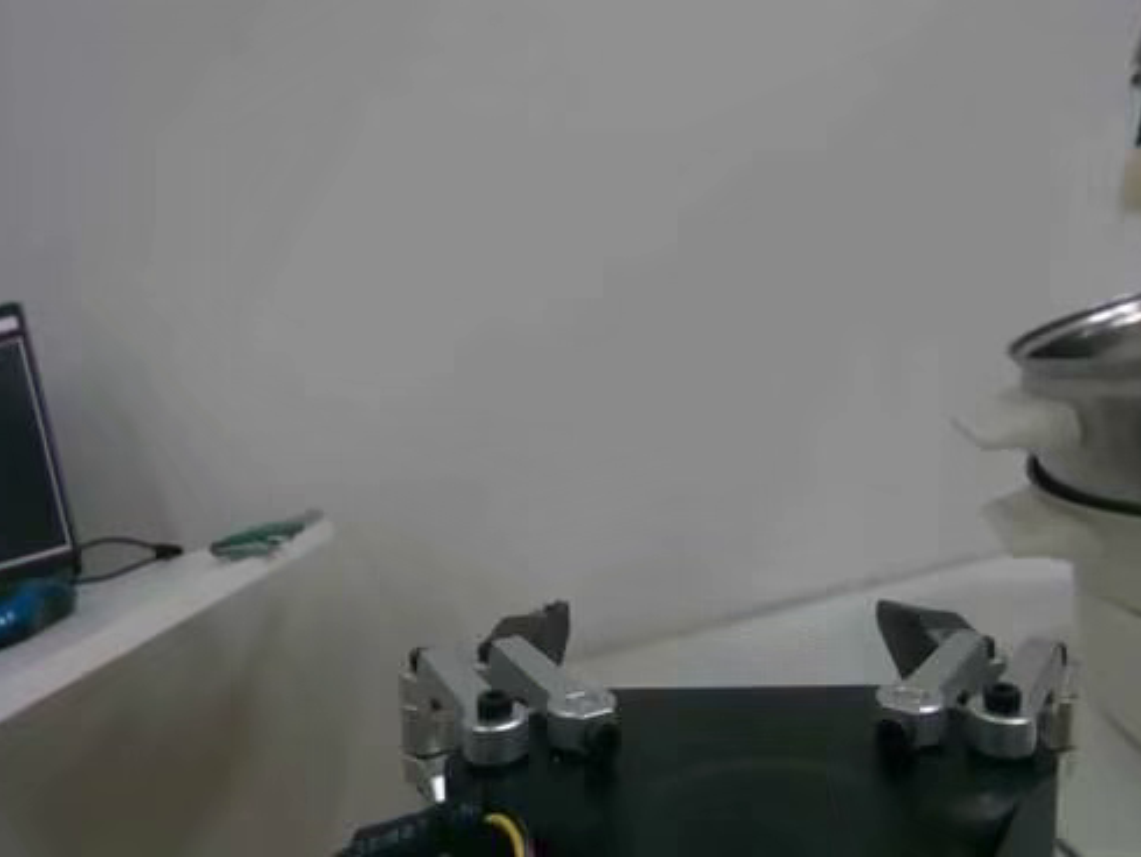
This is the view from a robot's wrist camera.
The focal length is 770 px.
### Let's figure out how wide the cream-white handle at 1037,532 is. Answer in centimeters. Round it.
3

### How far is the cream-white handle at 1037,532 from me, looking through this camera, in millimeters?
399

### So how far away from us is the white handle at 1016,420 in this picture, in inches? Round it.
15

